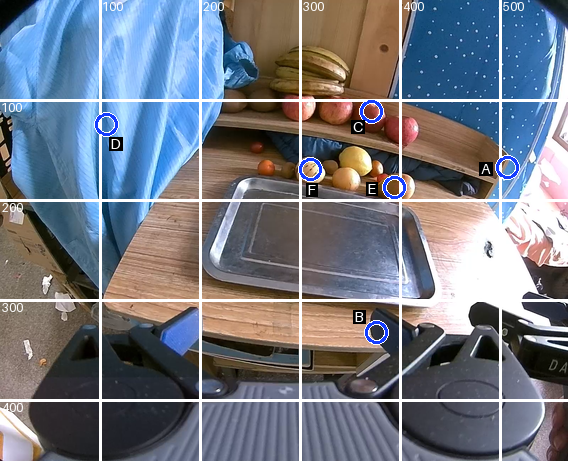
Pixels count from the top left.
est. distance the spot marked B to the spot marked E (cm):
34.5
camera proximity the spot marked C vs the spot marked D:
spot marked D
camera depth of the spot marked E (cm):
40.9
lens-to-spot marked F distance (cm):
40.5
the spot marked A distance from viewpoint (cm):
49.3
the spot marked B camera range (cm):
12.6
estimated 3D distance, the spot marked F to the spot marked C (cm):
19.7
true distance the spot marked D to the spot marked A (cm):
85.5
